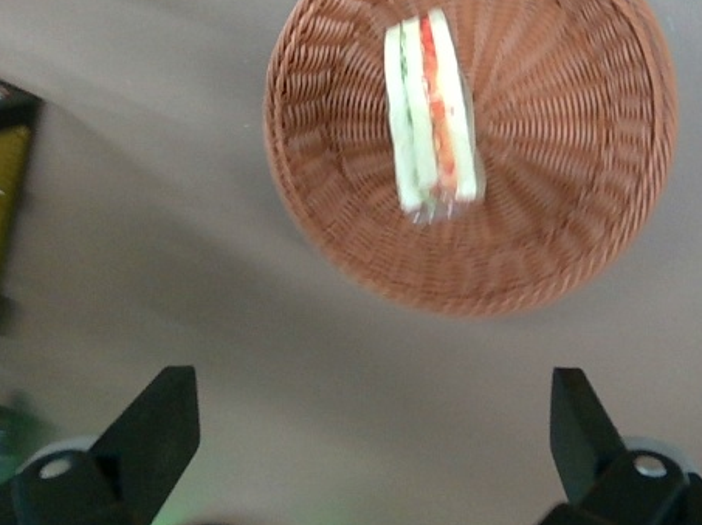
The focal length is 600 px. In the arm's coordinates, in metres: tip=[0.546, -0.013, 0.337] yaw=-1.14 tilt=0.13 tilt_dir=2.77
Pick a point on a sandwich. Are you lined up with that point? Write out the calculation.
Sandwich: at (434, 113)
Spot straight below the gripper: (434, 180)
Offset right in the picture ~ -0.002 m
Offset up in the picture ~ 0.036 m
Picture right, in the arm's axes = (cos(yaw), sin(yaw)) = (cos(-1.14), sin(-1.14)) = (0.418, -0.909)
Picture up, in the arm's axes = (-sin(yaw), cos(yaw)) = (0.909, 0.418)
Move = offset right * picture right + offset up * picture up = -0.002 * (0.418, -0.909) + 0.036 * (0.909, 0.418) = (0.032, 0.017) m
Goal = tip + move = (0.546, -0.013) + (0.032, 0.017) = (0.578, 0.004) m
Distance to move = sqrt(0.032**2 + 0.017**2) = 0.036 m
Lined up (within 0.02 m)? 0.036 >= 0.02, so no
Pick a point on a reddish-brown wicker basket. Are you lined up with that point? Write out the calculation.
Reddish-brown wicker basket: at (575, 113)
Spot straight below the gripper: (434, 180)
Offset right in the picture ~ 0.100 m
Offset up in the picture ~ 0.026 m
Picture right, in the arm's axes = (cos(yaw), sin(yaw)) = (cos(-1.14), sin(-1.14)) = (0.418, -0.909)
Picture up, in the arm's axes = (-sin(yaw), cos(yaw)) = (0.909, 0.418)
Move = offset right * picture right + offset up * picture up = 0.100 * (0.418, -0.909) + 0.026 * (0.909, 0.418) = (0.065, -0.080) m
Goal = tip + move = (0.546, -0.013) + (0.065, -0.080) = (0.611, -0.093) m
Distance to move = sqrt(0.065**2 + (-0.080)**2) = 0.103 m
Lined up (within 0.02 m)? 0.103 >= 0.02, so no
